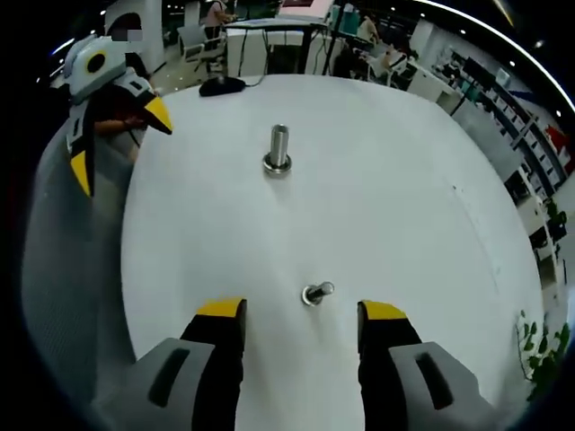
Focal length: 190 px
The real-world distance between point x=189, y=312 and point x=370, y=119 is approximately 464 millimeters.
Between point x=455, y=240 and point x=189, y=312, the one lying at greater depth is point x=455, y=240.
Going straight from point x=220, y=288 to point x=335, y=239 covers 133 millimeters.
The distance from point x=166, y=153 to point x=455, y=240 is 494 millimeters.
